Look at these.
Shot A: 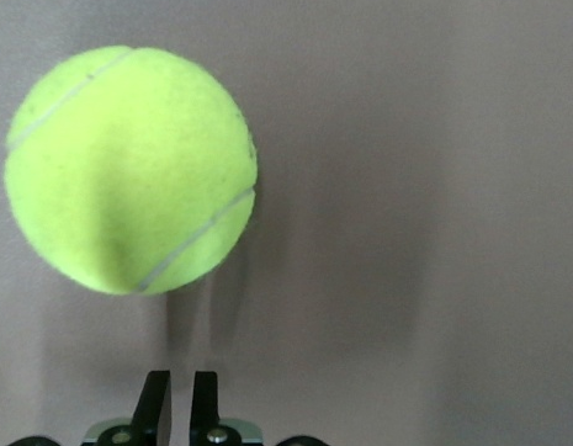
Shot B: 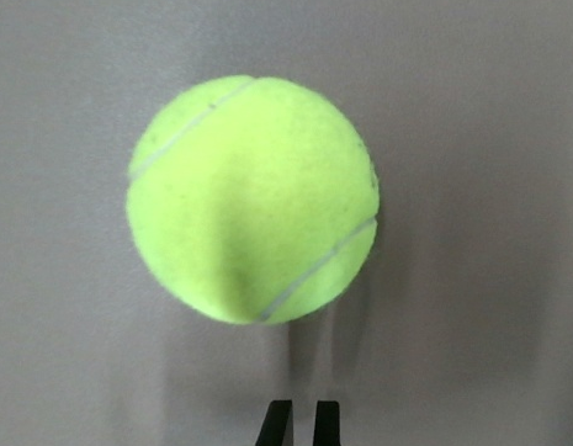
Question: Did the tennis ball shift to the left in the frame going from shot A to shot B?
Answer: No

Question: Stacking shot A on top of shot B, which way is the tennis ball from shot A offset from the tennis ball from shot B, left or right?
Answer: Left

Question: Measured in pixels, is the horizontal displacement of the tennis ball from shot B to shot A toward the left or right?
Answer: Left

